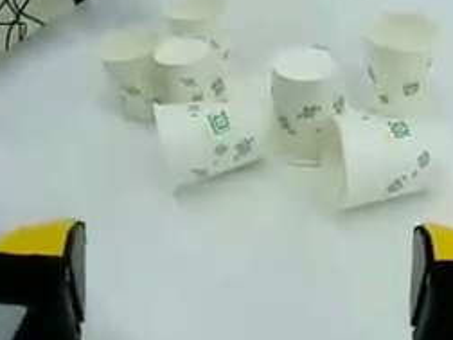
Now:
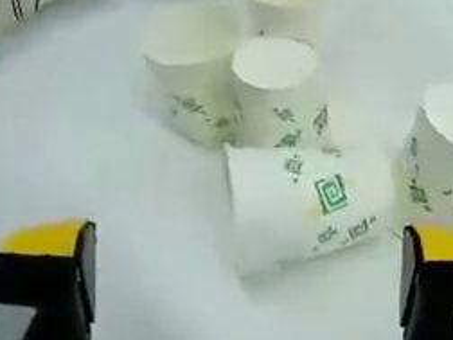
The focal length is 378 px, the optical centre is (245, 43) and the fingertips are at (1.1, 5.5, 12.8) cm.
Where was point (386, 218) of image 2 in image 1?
[265, 141]
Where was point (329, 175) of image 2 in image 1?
[217, 112]
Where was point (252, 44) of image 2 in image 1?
[167, 41]
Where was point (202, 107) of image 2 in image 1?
[140, 90]
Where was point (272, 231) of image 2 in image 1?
[185, 152]
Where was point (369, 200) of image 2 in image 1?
[247, 127]
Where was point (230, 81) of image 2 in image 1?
[156, 69]
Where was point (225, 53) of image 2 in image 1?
[151, 50]
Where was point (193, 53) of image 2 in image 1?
[131, 53]
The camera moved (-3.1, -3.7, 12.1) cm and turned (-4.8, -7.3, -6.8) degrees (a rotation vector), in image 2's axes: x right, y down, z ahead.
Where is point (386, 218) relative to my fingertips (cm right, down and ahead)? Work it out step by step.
In image 1: (265, 141)
Lens distortion: too large to triangulate
Depth by eye ≈ 18.0 cm
Right of the camera ≈ 7.7 cm
Down from the camera ≈ 9.5 cm
Offset = (right, down, depth) − fingertips = (7.7, 9.5, 18.0) − (1.1, 5.5, 12.8) = (6.6, 4.0, 5.2) cm
Would closing now pinch that exact spot? no
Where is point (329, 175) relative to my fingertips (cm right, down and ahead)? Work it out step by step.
In image 1: (217, 112)
Lens distortion: too large to triangulate
Depth by eye ≈ 17.9 cm
Right of the camera ≈ 4.2 cm
Down from the camera ≈ 6.6 cm
Offset = (right, down, depth) − fingertips = (4.2, 6.6, 17.9) − (1.1, 5.5, 12.8) = (3.1, 1.1, 5.1) cm
Would closing now pinch that exact spot? no
